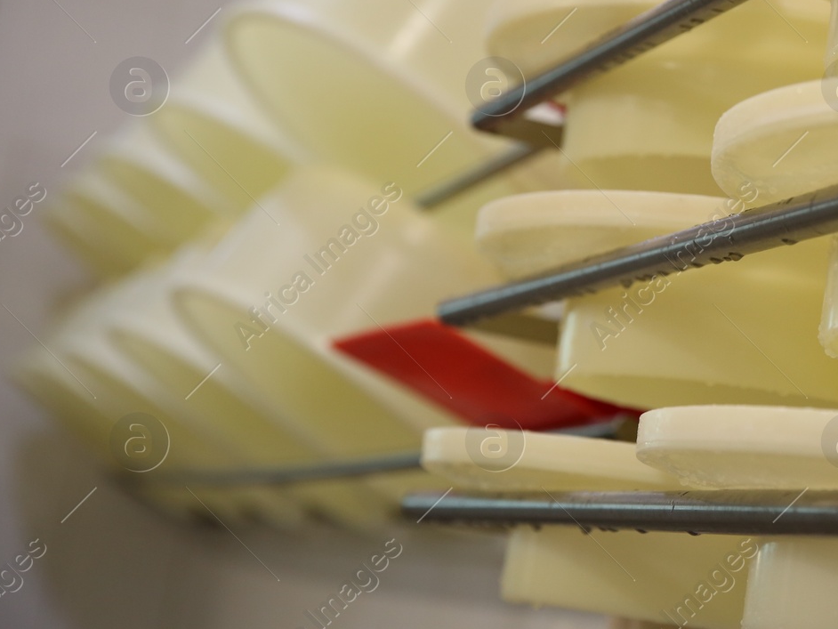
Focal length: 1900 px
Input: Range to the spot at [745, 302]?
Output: approx. 3.0 feet
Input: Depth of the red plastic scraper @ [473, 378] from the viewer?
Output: approx. 3.9 feet
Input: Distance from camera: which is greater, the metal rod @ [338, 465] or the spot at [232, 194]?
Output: the spot at [232, 194]
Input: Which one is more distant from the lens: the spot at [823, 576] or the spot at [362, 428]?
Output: the spot at [362, 428]
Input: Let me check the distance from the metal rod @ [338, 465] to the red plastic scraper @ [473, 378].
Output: approx. 1.0 feet
